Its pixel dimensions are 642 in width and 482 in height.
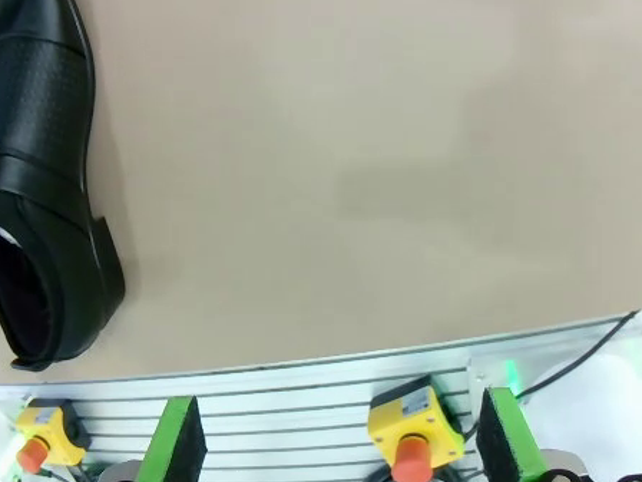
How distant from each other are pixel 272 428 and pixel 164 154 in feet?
1.25

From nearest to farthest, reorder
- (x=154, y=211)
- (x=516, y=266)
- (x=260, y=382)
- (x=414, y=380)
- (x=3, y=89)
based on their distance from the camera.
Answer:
(x=3, y=89), (x=516, y=266), (x=154, y=211), (x=414, y=380), (x=260, y=382)

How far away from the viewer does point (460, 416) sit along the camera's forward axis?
522 mm

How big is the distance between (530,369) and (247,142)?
360mm

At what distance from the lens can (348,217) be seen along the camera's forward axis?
319 mm

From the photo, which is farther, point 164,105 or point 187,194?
point 187,194

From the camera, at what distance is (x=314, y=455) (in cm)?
58.8

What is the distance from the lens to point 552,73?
0.27 meters

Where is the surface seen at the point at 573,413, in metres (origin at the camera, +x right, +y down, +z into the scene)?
(0.232, 0.158, 0.421)

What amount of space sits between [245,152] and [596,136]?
8.37 inches

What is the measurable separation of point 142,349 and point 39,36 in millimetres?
243

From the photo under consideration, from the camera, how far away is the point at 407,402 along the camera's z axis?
49.0cm

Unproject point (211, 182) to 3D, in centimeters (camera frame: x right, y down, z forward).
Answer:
(-7.0, -3.7, 32.4)

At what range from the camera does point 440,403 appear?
52.3 cm

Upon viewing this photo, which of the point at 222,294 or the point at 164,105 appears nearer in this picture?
the point at 164,105

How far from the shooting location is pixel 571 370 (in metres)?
0.45

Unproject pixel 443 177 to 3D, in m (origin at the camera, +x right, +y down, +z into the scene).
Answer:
(0.072, -0.038, 0.299)

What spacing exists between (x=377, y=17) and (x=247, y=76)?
83 mm

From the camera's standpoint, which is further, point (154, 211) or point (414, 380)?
point (414, 380)

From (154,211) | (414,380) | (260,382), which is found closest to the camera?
(154,211)

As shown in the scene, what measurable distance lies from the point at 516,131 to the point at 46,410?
0.64 m

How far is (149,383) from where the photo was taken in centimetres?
58.8

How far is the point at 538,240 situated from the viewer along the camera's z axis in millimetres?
304
